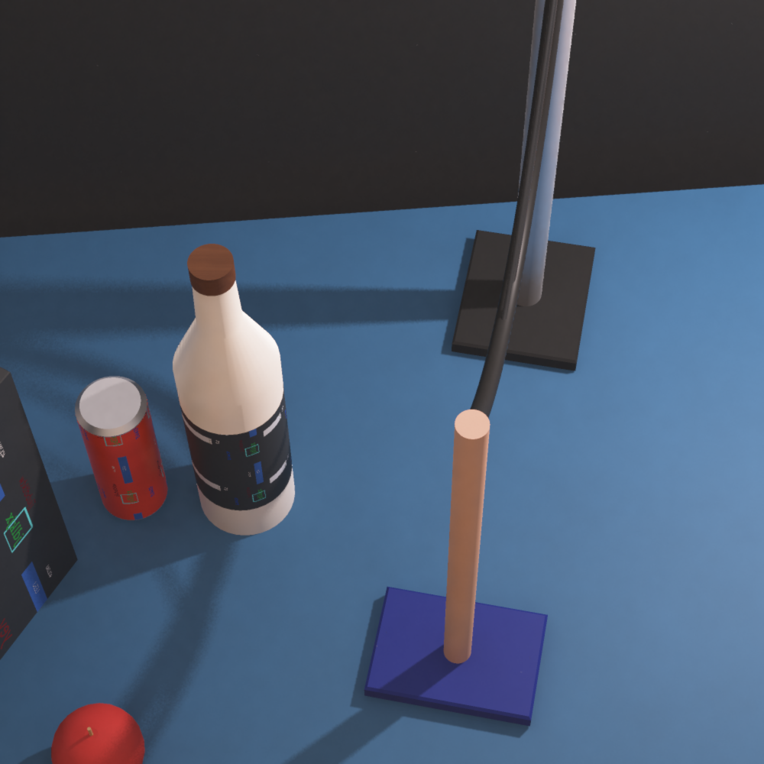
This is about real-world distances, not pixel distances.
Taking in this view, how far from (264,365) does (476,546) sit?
0.651ft

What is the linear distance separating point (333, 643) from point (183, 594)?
4.85 inches

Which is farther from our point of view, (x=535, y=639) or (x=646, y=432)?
(x=646, y=432)

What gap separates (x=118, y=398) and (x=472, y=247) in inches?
15.36

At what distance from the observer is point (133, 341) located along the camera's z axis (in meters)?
1.39

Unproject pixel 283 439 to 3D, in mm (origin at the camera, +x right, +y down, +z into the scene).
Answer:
(-73, 43, 1212)

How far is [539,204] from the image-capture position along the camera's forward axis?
4.180 ft

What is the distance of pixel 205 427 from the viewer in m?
1.16

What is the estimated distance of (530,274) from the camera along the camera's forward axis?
4.425 ft

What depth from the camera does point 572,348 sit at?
136.1 cm

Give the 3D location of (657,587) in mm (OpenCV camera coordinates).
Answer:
(212, 158, 1254)

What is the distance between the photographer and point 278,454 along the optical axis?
1213 millimetres

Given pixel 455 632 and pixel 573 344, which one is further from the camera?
pixel 573 344

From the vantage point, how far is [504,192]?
1540 millimetres

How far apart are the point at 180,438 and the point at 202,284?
307 millimetres

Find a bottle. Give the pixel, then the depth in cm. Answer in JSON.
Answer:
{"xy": [233, 403], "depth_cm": 112.8}

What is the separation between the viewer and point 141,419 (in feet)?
3.90

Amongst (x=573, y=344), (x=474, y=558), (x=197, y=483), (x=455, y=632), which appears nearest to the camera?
(x=474, y=558)
